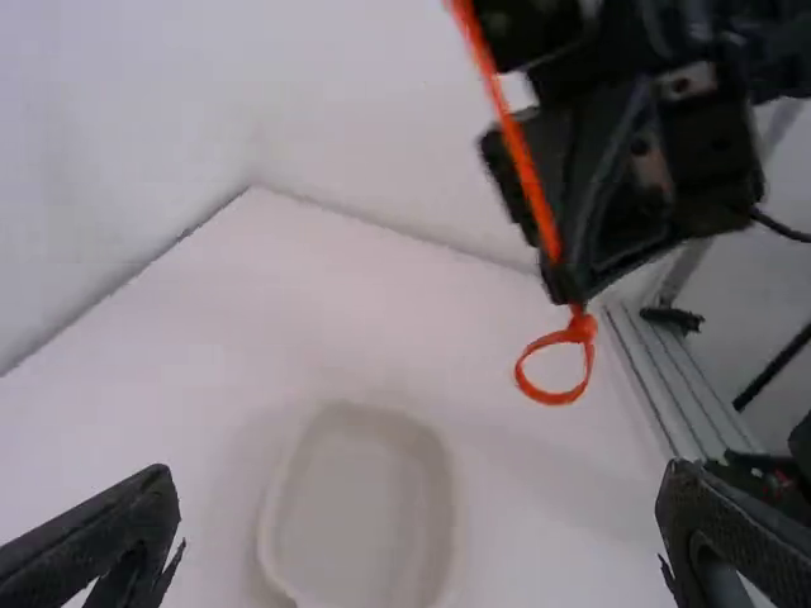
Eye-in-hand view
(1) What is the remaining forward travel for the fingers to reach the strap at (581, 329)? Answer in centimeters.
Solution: ~6.8 centimeters.
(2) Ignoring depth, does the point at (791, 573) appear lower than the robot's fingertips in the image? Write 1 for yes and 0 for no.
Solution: 1.
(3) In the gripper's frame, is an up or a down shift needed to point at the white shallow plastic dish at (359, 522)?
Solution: Down.
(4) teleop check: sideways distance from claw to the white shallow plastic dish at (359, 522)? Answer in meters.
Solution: Left: 0.047 meters.
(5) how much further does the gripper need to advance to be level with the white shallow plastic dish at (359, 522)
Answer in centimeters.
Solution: ~21.0 centimeters.
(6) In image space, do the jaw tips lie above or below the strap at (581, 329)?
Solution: Below.
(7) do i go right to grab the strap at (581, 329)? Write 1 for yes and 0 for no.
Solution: 1
